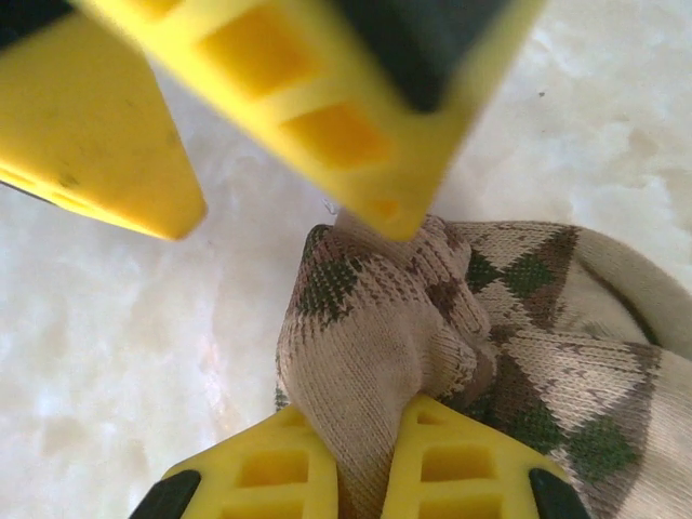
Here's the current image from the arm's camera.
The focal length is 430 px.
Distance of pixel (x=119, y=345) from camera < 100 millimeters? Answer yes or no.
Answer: No.
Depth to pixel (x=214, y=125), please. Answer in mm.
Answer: About 173 millimeters from the camera.
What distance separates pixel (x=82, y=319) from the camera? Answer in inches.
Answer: The camera is 6.0 inches from pixel (x=82, y=319).
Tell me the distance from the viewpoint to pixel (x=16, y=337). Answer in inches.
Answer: 6.1 inches, roughly.
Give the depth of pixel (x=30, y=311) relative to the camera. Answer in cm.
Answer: Maybe 15.7 centimeters.
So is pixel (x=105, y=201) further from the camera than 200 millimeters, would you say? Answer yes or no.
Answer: No.
